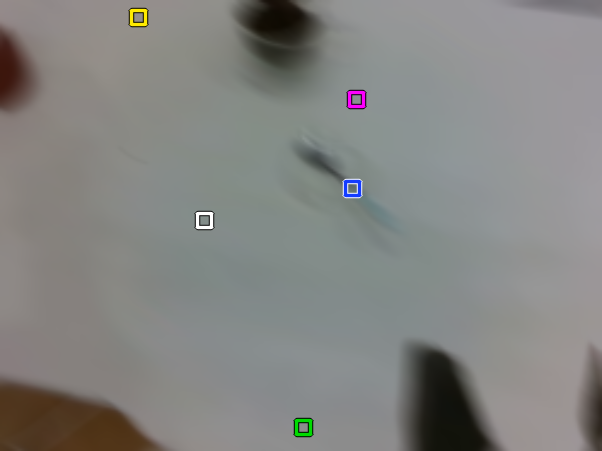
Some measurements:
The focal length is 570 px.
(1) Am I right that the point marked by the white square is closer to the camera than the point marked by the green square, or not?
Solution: no
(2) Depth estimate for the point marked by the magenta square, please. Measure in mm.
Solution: 625
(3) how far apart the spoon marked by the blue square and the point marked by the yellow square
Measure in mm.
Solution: 348
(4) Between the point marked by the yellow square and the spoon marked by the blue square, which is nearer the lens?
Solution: spoon marked by the blue square
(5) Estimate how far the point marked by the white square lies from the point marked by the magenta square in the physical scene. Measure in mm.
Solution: 219
